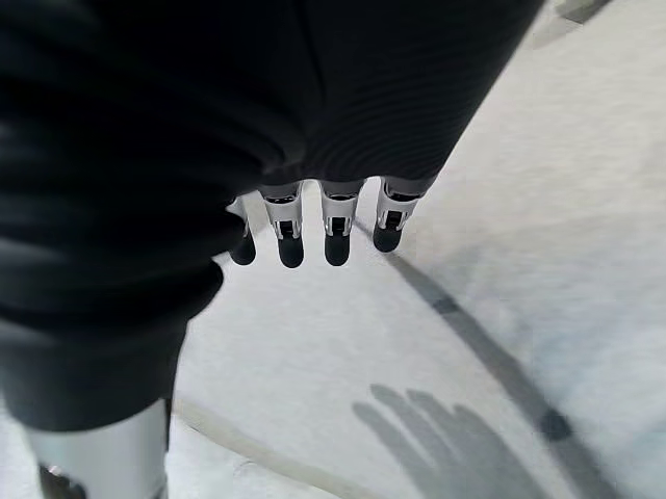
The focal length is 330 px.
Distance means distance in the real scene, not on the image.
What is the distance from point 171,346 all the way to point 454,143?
0.086 metres

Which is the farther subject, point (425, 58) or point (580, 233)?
point (580, 233)

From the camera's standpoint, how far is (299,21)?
4.8cm

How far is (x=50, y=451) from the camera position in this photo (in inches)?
2.43

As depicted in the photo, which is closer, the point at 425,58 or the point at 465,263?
the point at 425,58

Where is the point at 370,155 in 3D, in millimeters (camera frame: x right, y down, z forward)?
(14, -29, 86)

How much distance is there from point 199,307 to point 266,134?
36mm

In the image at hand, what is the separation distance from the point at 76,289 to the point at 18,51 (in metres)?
0.031

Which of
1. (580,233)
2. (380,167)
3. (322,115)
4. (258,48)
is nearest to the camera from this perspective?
(258,48)

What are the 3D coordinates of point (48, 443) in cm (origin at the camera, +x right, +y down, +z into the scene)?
(-5.0, 3.3, 6.1)

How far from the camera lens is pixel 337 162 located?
87 millimetres

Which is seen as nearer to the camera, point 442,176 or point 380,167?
point 380,167

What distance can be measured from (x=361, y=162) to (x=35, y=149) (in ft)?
0.225

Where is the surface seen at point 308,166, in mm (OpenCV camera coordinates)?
(-2, -26, 88)

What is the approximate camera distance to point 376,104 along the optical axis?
6.8cm

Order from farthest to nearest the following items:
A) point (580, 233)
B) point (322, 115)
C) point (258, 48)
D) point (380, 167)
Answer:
1. point (580, 233)
2. point (380, 167)
3. point (322, 115)
4. point (258, 48)

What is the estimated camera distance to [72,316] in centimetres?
5.0

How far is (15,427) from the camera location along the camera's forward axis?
243 mm

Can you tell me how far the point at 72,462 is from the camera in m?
0.063

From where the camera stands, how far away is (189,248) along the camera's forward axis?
57 millimetres

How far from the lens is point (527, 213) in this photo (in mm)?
258

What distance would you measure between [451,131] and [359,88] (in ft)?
0.101

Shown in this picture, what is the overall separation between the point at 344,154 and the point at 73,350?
0.228 ft
